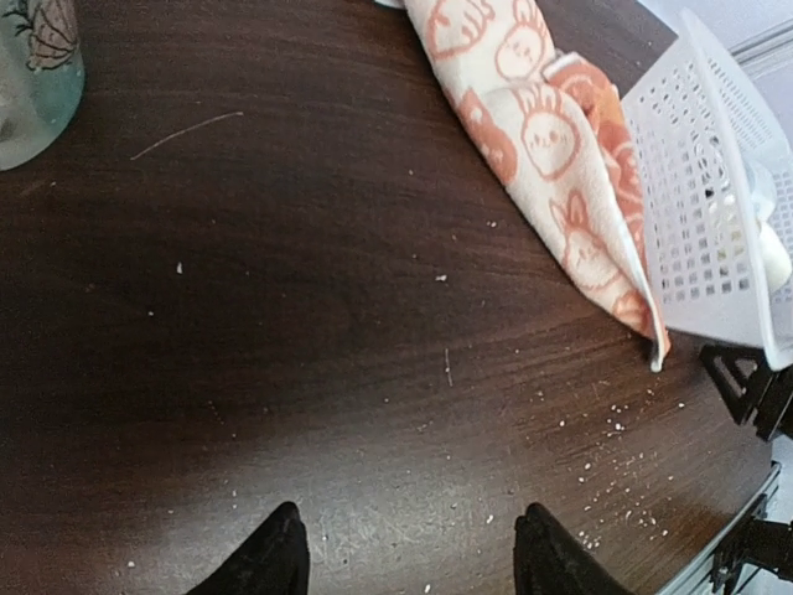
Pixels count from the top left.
Is the white perforated basket near column 698, row 117 left of the robot's gripper in this frame? (yes/no)
no
Which lateral direction should the rabbit towel near column 540, row 112 be displaced in so that it is horizontally centred in the frame, the camera remaining stationary?
left
After the gripper moves 0.3 m in its pointing direction, are the fingertips short of the point level with the rabbit towel near column 540, row 112? (yes/no)
no
